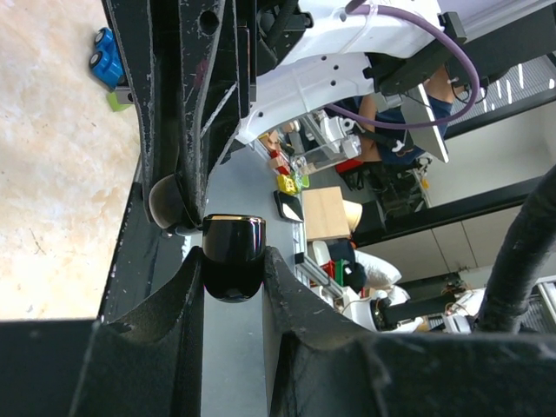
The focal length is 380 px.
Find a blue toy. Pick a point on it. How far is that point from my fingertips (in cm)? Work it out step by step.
Where the fingertips would meet: pixel (235, 257), depth ≈ 14.9 cm
Blue toy: pixel (105, 64), depth ≈ 53.9 cm
Ahead = object depth - fingertip depth = 53.9 - 14.9 = 39.0 cm
Right of the fingertips ≈ -18.8 cm
Down from the fingertips ≈ -22.7 cm
Straight-line distance = sqrt(ahead^2 + right^2 + down^2) = sqrt(39.0^2 + (-18.8)^2 + (-22.7)^2) = 48.9 cm
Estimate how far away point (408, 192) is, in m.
5.73
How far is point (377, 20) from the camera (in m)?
0.34
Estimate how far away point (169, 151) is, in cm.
15.5
